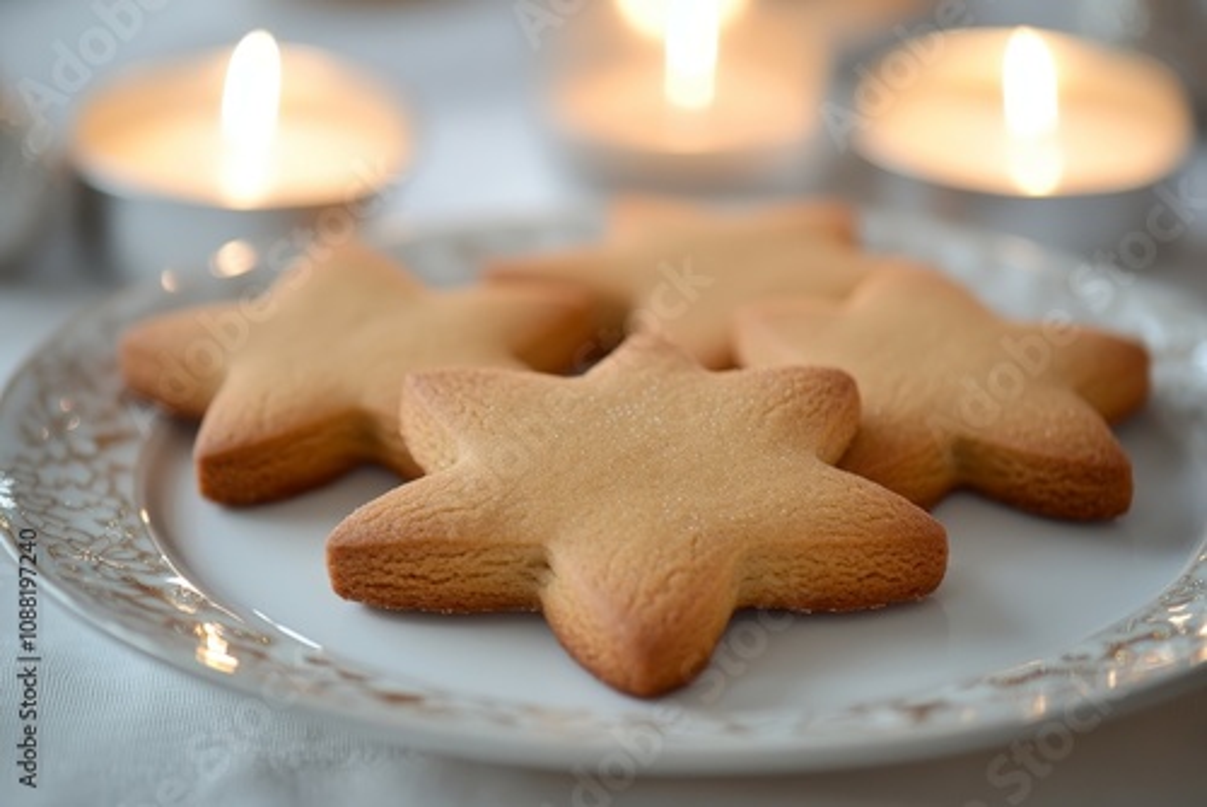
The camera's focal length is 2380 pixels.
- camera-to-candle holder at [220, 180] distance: 37.9 cm.
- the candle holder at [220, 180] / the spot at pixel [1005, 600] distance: 15.8 cm.
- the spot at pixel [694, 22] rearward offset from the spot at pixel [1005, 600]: 13.2 cm.
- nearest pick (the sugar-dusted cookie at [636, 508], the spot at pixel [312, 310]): The sugar-dusted cookie at [636, 508].
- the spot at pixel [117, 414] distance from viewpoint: 31.1 cm.
